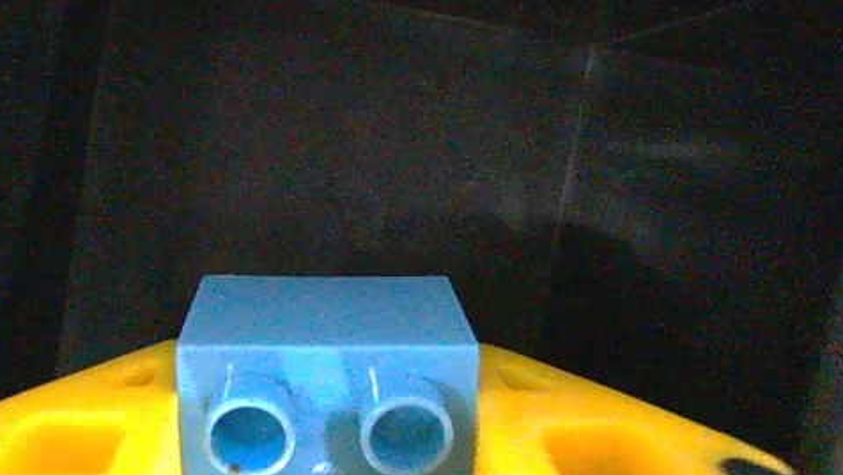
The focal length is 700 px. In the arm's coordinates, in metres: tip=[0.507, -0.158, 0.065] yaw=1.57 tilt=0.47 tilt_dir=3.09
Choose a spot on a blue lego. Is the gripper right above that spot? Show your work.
Blue lego: pixel (330, 387)
Spot straight below the gripper: (328, 383)
Offset right in the image: about 0.000 m
Offset up in the image: about 0.006 m
Image right, in the arm's axes = (cos(yaw), sin(yaw)) = (cos(1.57), sin(1.57)) = (0.001, 1.000)
Image up, in the arm's axes = (-sin(yaw), cos(yaw)) = (-1.000, 0.001)
Move = offset right * image right + offset up * image up = 0.000 * (0.001, 1.000) + 0.006 * (-1.000, 0.001) = (-0.006, 0.000) m
Goal = tip + move = (0.507, -0.158) + (-0.006, 0.000) = (0.501, -0.158) m
Distance to move = sqrt((-0.006)^2 + 0.000^2) = 0.006 m
Lined up (within 0.02 m)? 0.006 < 0.02, so yes
